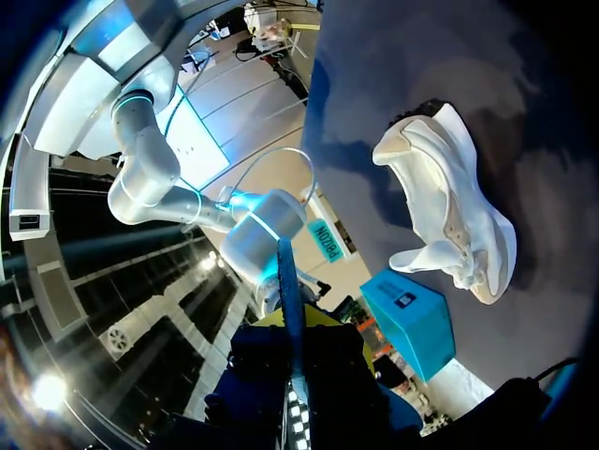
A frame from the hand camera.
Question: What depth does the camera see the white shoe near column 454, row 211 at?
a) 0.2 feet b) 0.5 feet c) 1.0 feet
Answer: b)

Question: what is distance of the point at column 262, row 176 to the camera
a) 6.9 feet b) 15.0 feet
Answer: a)

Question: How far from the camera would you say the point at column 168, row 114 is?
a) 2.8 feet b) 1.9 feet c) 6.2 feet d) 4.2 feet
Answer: d)

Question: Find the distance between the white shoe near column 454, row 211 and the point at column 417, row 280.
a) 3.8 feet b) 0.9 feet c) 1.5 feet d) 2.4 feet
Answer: c)

